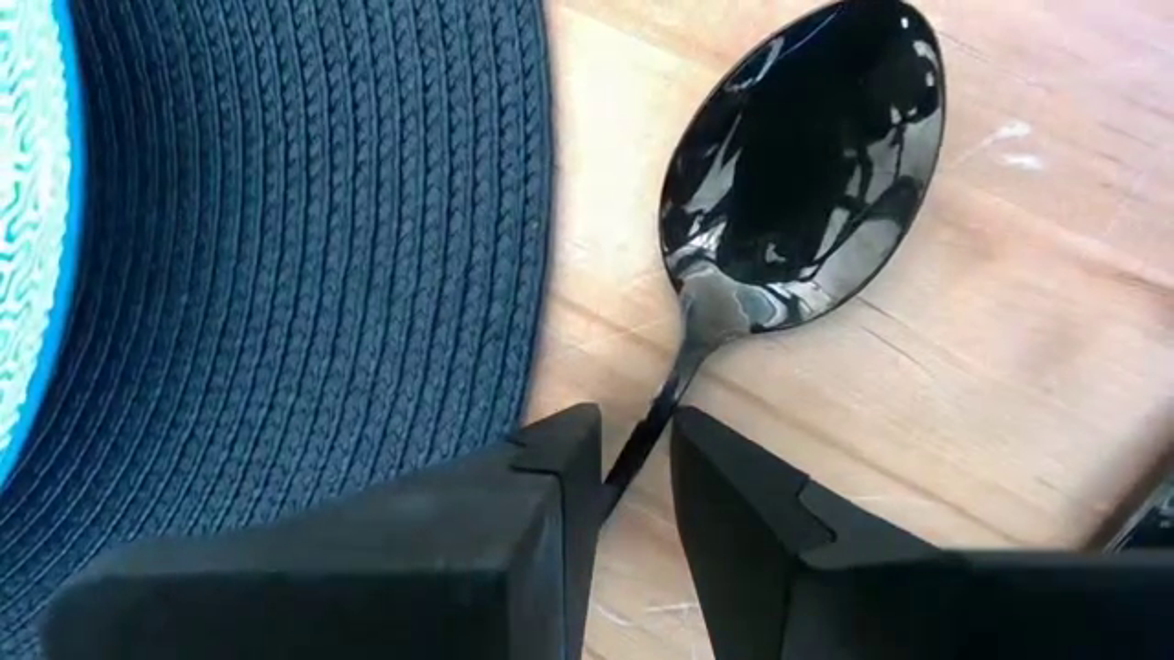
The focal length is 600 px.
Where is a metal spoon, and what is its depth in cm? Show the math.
Pixel: (791, 187)
Edge pixels: (665, 183), (827, 312)
Span in the image = √((827 − 665)² + (312 − 183)²) = 207 px
Actual span ≈ 3.5 cm
Depth = focal length × actual span ÷ span in the image = 600 × 3.5 ÷ 207 = 10.1 cm
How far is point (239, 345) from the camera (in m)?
0.120
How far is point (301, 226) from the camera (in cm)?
11.7
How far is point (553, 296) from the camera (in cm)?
11.4
